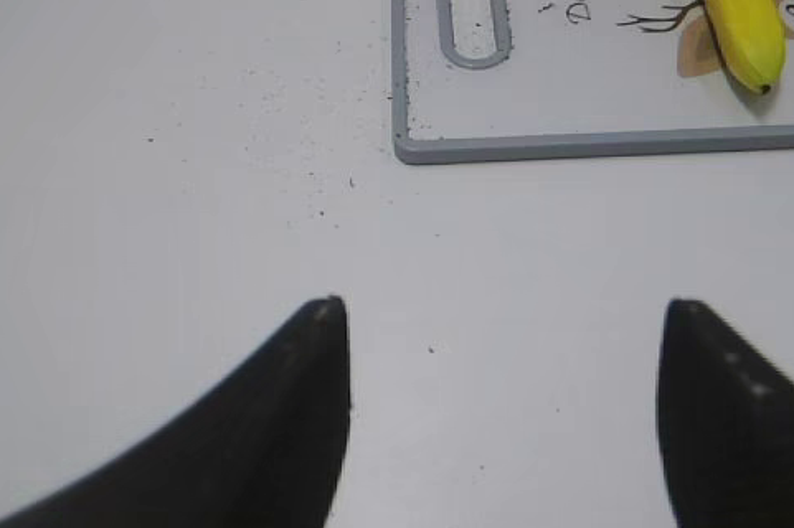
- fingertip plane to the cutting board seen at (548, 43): 352 millimeters
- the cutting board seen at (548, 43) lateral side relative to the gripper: Right
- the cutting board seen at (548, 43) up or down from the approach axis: Down
